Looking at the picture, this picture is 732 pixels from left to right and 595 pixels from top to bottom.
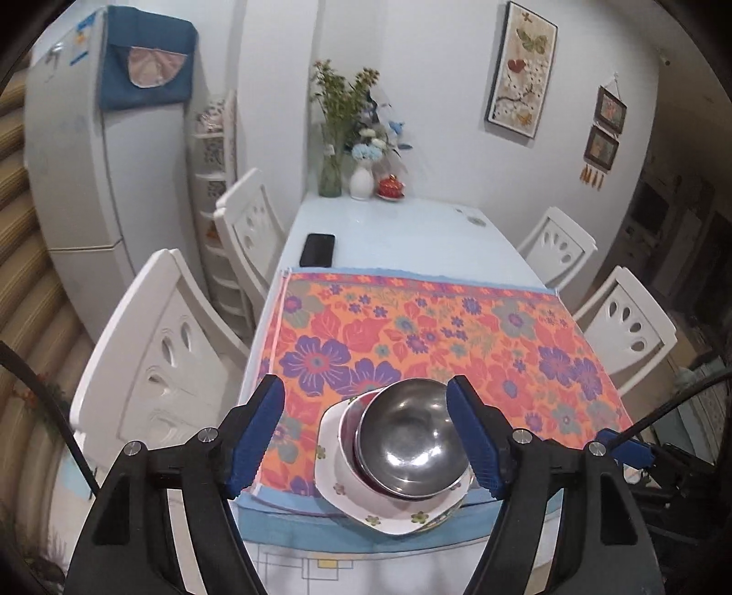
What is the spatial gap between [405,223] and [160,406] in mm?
868

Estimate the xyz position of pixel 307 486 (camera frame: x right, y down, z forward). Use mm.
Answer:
(-68, 220, 287)

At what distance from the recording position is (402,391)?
262mm

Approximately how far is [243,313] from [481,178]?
1.278m

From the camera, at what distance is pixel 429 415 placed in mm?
263

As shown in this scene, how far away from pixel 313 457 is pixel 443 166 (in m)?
1.156

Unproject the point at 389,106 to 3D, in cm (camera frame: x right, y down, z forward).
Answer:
(10.0, -76.1, 87.8)

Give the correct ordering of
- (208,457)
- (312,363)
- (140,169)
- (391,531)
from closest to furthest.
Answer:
(208,457) < (391,531) < (312,363) < (140,169)

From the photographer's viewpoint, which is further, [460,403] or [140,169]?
[140,169]

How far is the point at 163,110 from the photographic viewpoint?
64.4cm

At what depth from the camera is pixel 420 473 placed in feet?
0.785

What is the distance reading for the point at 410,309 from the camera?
567mm

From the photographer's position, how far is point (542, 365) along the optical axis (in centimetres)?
48.8

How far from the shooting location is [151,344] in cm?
30.8

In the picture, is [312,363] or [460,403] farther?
[312,363]

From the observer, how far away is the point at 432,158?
103.9 cm

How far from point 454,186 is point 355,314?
90.6 centimetres

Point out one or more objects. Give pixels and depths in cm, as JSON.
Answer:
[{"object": "black phone", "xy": [318, 250], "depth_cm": 70.2}, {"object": "floral tablecloth", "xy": [458, 330], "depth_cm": 53.9}, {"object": "dining table", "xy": [412, 238], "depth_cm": 84.0}, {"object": "flowered white plate", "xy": [389, 517], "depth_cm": 24.4}]
